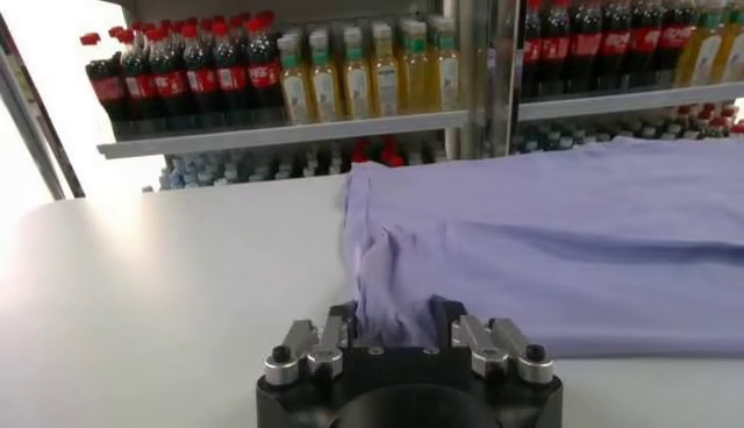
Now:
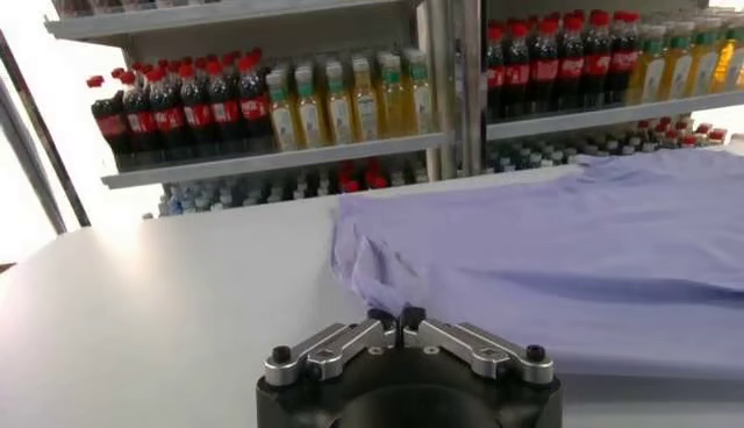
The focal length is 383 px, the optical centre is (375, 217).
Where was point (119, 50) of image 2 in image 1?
[119, 8]
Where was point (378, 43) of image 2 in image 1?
[399, 12]
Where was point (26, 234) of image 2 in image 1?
[24, 203]
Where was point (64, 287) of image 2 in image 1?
[29, 274]
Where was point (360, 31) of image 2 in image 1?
out of view
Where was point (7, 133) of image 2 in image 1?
[2, 95]
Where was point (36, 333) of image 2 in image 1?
out of view
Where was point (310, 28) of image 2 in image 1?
out of view
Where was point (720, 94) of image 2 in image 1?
out of view
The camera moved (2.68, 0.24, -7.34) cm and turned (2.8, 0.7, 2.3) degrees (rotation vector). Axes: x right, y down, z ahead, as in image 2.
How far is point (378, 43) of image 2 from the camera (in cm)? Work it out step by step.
In image 1: (399, 12)
Lens distortion: small
Without the rotation = (399, 12) rotated by (-2.8, -0.7, -2.3) degrees = (386, 35)
Disparity in x = 386 − 378 = 8 px, too small to triangulate
Estimated depth ≈ 122.6 cm
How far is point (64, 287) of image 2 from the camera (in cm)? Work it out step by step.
In image 1: (29, 274)
Lens distortion: small
Without the rotation = (29, 274) rotated by (-2.8, -0.7, -2.3) degrees = (20, 308)
Disparity in x = 20 − 64 = -44 px
Pixels from centre = 20 − 375 = -355 px
Depth = (focal length × move right − pixels from centre × move ahead) / disparity = (383 × 2.68 − (-355) × (-7.34)) / (-44) = (1026.44 − 2605.7) / (-44) = -1579.26 / (-44) = 35.9 cm
